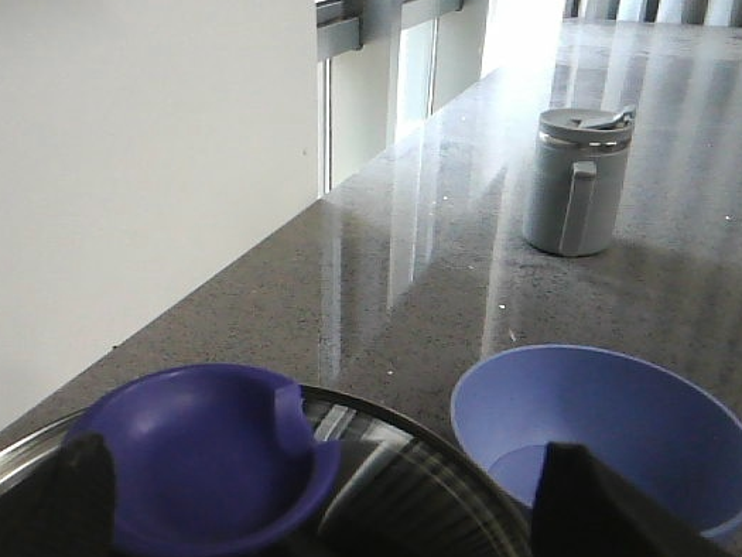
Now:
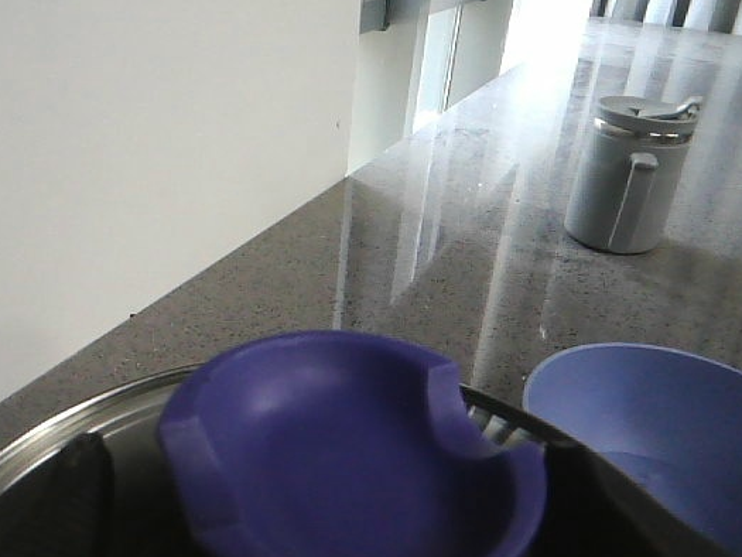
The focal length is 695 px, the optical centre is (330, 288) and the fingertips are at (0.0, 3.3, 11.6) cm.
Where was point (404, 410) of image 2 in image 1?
[255, 423]
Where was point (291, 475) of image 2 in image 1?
[158, 478]
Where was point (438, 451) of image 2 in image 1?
[278, 451]
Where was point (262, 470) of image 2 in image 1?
[135, 476]
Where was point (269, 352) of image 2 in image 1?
[153, 385]
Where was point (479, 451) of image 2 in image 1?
[304, 448]
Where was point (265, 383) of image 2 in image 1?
[148, 410]
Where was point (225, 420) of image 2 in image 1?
[115, 440]
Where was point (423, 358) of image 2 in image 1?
[272, 381]
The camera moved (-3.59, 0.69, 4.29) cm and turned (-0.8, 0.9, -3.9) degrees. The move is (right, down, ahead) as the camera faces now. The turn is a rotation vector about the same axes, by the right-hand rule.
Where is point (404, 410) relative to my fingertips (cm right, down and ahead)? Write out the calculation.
Same point in image 1: (255, 423)
Lens distortion: small
With the camera's turn undone = (255, 423) rotated by (0.8, -0.9, 3.9) degrees = (235, 407)
Shift in x = 235 − 404 = -169 px
Pixels from centre = 235 − 330 = -95 px
Depth = (focal length × move right − pixels from centre × move ahead) ÷ shift = (695 × (-3.59) − (-95) × 4.29) ÷ (-169) = (-2495.05 − (-407.55)) ÷ (-169) = -2087.5 ÷ (-169) = 12.4 cm
Right of the camera = (x − centre x) × depth ÷ focal length = (404 − 330) × 12.4 ÷ 695 = 1.3 cm
Down from the camera = (y − centre y) × depth ÷ focal length = (410 − 288) × 12.4 ÷ 695 = 2.2 cm
From the fingertips = (right, down, depth) − fingertips = (1.3, 2.2, 12.4) − (0.0, 3.3, 11.6) = (1.3, -1.1, 0.8) cm
If I closed now, would that point be between the fingertips? maybe
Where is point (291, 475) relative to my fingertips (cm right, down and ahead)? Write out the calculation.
Same point in image 1: (158, 478)
Lens distortion: small
With the camera's turn undone = (158, 478) rotated by (0.8, -0.9, 3.9) degrees = (135, 456)
Shift in x = 135 − 291 = -156 px
Pixels from centre = 135 − 330 = -195 px
Depth = (focal length × move right − pixels from centre × move ahead) ÷ shift = (695 × (-3.59) − (-195) × 4.29) ÷ (-156) = (-2495.05 − (-836.55)) ÷ (-156) = -1658.5 ÷ (-156) = 10.6 cm
Right of the camera = (x − centre x) × depth ÷ focal length = (291 − 330) × 10.6 ÷ 695 = -0.6 cm
Down from the camera = (y − centre y) × depth ÷ focal length = (475 − 288) × 10.6 ÷ 695 = 2.9 cm
From the fingertips = (right, down, depth) − fingertips = (-0.6, 2.9, 10.6) − (0.0, 3.3, 11.6) = (-0.6, -0.4, -1.0) cm
If I closed now, would that point be between the fingertips? yes
